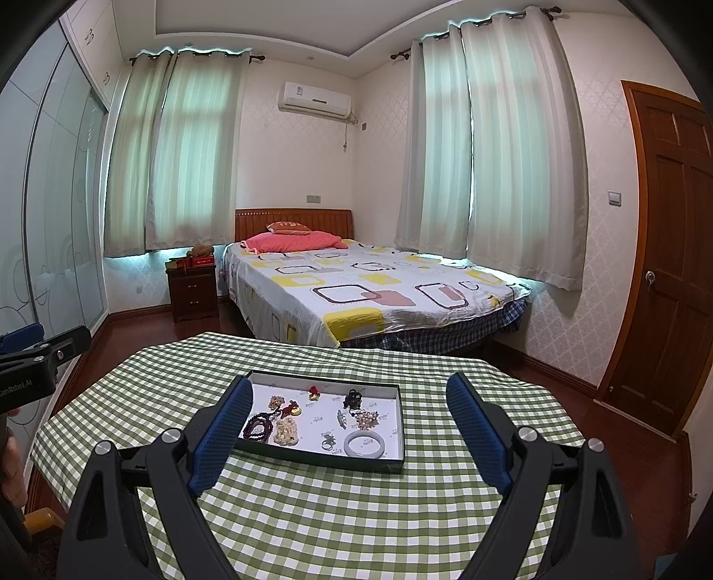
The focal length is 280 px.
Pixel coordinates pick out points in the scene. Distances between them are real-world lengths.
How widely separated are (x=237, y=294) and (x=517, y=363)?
206.5cm

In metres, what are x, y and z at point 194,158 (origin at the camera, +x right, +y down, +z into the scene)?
(-1.431, -1.390, 1.986)

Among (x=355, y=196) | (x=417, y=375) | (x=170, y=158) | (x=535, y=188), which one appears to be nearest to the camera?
(x=417, y=375)

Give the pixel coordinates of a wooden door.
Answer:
(664,268)

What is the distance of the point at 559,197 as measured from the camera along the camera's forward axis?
3.726ft

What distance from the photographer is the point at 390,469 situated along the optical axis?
1.187 ft

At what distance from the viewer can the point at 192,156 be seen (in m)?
1.968

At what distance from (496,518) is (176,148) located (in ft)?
9.266

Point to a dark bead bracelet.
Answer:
(259, 428)

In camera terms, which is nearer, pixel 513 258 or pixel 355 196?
pixel 513 258

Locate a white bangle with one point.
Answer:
(364,444)

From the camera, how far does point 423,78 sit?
1.718 metres

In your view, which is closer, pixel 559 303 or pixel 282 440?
pixel 282 440

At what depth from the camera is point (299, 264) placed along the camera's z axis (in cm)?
167.3

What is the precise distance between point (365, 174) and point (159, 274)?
2.415 metres

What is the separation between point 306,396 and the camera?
1.810 ft

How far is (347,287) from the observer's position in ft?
3.777

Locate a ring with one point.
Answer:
(329, 442)

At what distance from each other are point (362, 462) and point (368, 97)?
11.218 feet

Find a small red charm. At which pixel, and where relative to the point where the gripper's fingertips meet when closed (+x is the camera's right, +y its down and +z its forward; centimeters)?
[314,393], offset (-7.0, 14.6, 42.5)

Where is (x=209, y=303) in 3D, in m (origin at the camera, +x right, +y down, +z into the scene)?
(-1.229, -0.028, 2.216)

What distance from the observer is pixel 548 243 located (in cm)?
128.4
